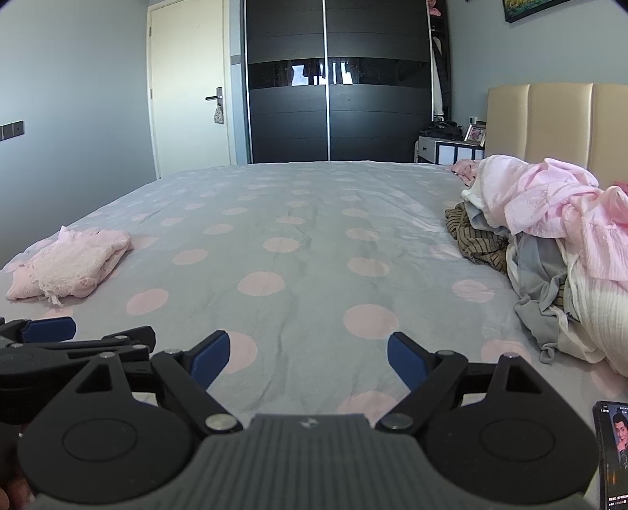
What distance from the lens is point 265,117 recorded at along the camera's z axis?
2424mm

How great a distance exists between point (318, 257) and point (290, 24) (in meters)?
2.517

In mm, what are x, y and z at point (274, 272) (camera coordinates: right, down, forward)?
(-65, 28, 490)

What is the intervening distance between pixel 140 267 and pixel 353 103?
232.9cm

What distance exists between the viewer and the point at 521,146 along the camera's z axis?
1.168m

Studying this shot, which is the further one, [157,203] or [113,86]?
[113,86]

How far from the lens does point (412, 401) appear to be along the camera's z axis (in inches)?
2.45

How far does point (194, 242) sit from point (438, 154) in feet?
5.343

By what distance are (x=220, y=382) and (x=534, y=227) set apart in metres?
0.487

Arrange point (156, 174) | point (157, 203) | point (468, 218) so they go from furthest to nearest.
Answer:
point (156, 174)
point (157, 203)
point (468, 218)

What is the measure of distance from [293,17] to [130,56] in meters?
1.499

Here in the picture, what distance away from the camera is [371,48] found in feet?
6.844

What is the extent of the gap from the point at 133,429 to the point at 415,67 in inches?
111.21

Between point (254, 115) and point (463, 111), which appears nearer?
point (463, 111)

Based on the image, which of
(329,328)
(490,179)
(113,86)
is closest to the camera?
(329,328)

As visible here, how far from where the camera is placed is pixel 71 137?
145.4 cm

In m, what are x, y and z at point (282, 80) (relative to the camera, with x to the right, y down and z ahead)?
(-0.265, -1.518, 2.278)

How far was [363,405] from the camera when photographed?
0.828 ft

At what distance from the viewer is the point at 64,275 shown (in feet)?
1.292

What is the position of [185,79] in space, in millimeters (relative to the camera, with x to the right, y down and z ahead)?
(-1183, -1639, 2233)

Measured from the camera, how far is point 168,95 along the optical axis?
2.302 meters

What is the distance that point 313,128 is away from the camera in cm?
243.4
